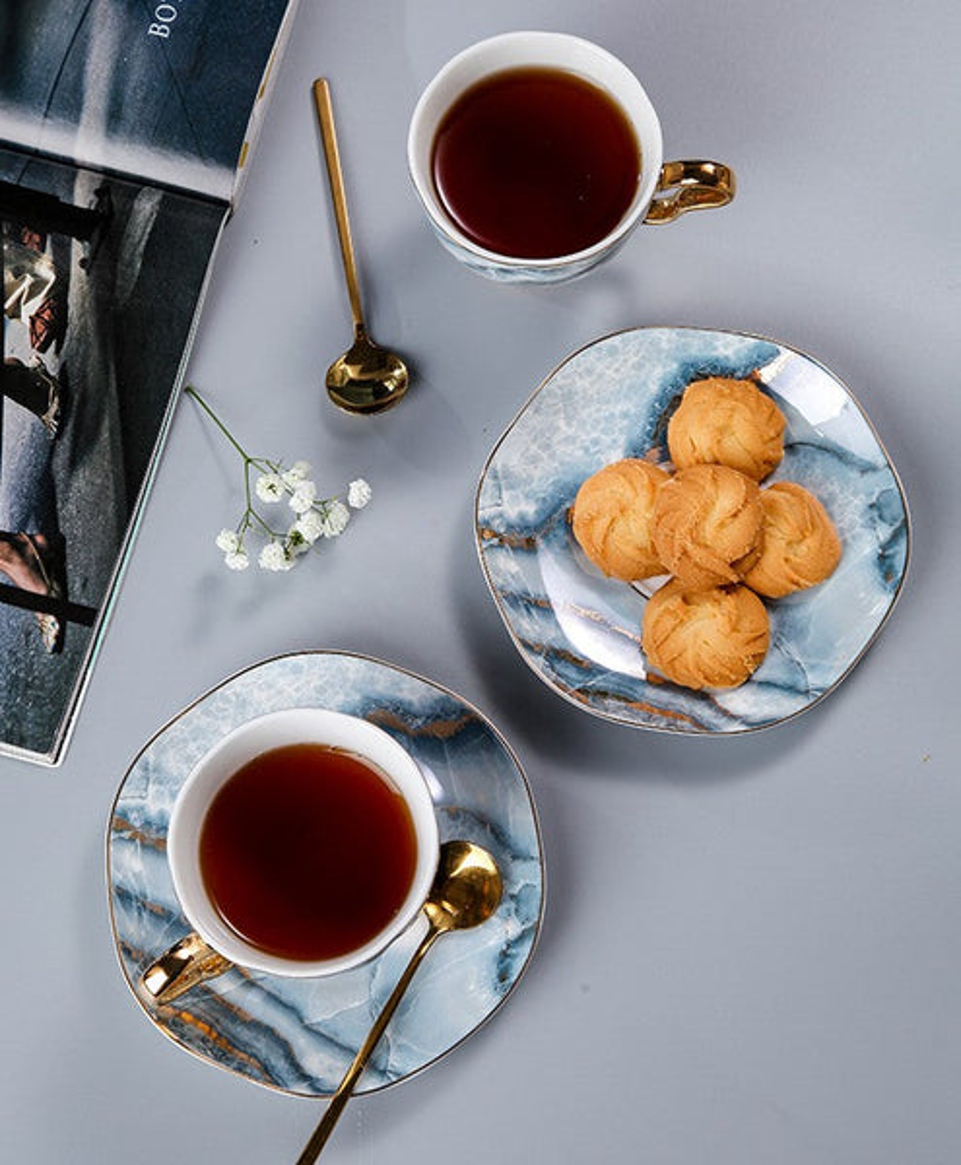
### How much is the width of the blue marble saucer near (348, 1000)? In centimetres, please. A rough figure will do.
approx. 15 cm

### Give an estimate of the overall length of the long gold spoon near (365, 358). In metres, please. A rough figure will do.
approx. 0.12 m

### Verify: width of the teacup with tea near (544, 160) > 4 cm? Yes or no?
yes

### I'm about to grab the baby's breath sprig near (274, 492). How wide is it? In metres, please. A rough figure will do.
approx. 0.05 m

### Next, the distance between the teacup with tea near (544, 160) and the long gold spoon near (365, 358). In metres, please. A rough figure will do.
approx. 0.10 m

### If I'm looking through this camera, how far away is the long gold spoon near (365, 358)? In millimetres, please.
approx. 731 mm

